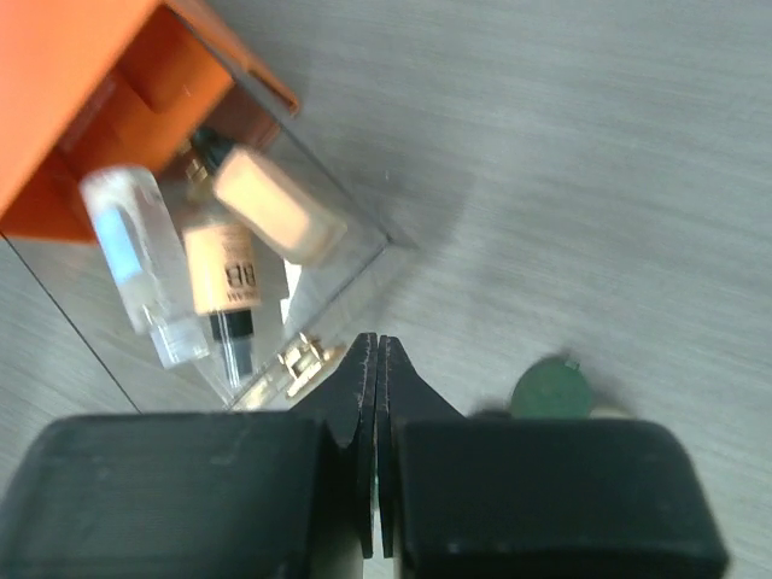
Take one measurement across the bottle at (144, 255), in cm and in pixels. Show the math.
Actual size ≈ 11.9 cm
Edge pixels: (110, 168), (185, 361)
Apparent size = √((185 - 110)² + (361 - 168)²) = 207 px
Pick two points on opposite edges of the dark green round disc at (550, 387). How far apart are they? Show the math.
Actual size ≈ 4.7 cm
Edge pixels: (515, 387), (590, 387)
Apparent size = 590 - 515 = 75 px
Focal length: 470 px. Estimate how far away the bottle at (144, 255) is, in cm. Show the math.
Depth = focal length × actual size / apparent size = 470 × 11.9 / 207 = 27.0 cm
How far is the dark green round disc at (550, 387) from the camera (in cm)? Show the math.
Depth = focal length × actual size / apparent size = 470 × 4.7 / 75 = 29.5 cm
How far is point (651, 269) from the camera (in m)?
0.290
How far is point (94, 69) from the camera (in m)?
0.231
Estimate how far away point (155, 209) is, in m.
0.275
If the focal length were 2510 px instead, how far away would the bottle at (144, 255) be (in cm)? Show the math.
Depth = focal length × actual size / apparent size = 2510 × 11.9 / 207 = 144.3 cm
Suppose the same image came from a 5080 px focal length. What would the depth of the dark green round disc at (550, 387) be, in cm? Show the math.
Depth = focal length × actual size / apparent size = 5080 × 4.7 / 75 = 318.3 cm
